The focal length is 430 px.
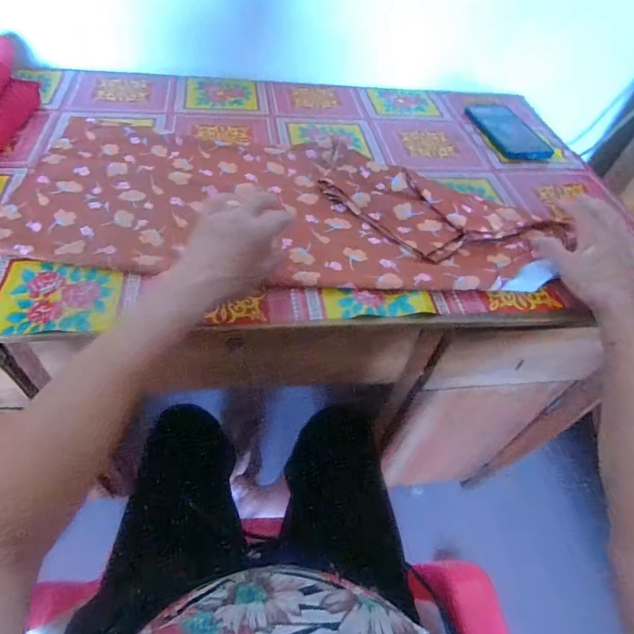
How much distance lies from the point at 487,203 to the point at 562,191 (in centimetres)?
16.9

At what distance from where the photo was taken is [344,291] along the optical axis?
462 millimetres

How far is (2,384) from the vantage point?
1.573 ft

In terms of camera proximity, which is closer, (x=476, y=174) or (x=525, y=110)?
(x=476, y=174)

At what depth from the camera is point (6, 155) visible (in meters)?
0.544

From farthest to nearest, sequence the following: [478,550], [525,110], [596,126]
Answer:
1. [478,550]
2. [596,126]
3. [525,110]

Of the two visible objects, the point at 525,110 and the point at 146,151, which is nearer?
the point at 146,151

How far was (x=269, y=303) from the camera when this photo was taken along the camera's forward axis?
44.4 cm

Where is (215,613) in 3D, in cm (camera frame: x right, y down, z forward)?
(-7.6, 21.8, 32.7)

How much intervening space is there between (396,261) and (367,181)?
0.155 meters

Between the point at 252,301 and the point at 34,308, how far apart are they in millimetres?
212

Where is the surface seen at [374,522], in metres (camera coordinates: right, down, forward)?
(0.080, 0.290, 0.635)

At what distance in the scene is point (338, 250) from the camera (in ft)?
1.622

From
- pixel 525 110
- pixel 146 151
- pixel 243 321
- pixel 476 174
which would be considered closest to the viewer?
pixel 243 321

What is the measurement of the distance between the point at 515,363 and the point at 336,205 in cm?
31.2

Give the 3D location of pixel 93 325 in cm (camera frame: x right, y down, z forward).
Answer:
(-21.3, 0.6, 40.1)

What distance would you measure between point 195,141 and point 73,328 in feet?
1.133

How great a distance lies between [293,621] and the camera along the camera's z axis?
1.080 feet

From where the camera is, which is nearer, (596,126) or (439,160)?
(439,160)

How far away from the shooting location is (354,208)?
1.765ft

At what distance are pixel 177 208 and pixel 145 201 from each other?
0.040 m

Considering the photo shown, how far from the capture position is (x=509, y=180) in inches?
25.36

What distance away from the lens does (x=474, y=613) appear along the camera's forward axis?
0.465 metres
